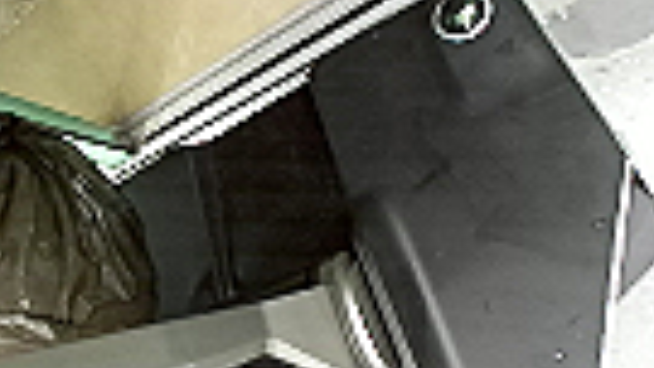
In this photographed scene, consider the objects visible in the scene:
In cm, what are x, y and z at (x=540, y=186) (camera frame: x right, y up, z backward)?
(18.2, -0.2, -38.9)

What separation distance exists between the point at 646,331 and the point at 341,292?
0.458 metres

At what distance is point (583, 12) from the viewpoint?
25.59 inches

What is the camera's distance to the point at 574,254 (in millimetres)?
367

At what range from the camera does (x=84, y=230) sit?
318 millimetres

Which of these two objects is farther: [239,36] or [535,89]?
[239,36]

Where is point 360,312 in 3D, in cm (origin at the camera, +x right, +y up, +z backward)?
(2.7, -10.5, -35.5)

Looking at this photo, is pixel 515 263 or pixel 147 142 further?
pixel 147 142

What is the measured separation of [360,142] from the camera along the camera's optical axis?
46.1 centimetres

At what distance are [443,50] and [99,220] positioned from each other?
355 millimetres

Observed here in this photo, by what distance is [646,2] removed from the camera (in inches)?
24.26

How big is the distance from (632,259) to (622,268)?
1.2 cm

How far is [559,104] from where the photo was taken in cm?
39.8

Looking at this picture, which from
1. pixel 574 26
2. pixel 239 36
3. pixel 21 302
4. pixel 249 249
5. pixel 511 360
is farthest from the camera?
pixel 239 36

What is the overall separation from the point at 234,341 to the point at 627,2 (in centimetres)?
69.7

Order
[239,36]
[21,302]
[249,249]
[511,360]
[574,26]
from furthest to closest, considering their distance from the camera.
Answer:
1. [239,36]
2. [574,26]
3. [249,249]
4. [511,360]
5. [21,302]

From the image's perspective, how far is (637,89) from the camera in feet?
2.064

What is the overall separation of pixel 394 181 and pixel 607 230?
0.178m

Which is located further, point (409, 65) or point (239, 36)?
point (239, 36)

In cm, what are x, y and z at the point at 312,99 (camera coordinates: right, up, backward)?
(-1.7, 9.6, -50.1)

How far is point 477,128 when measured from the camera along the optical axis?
0.421m

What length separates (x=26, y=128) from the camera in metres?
0.347

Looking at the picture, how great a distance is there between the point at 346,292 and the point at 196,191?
0.922ft
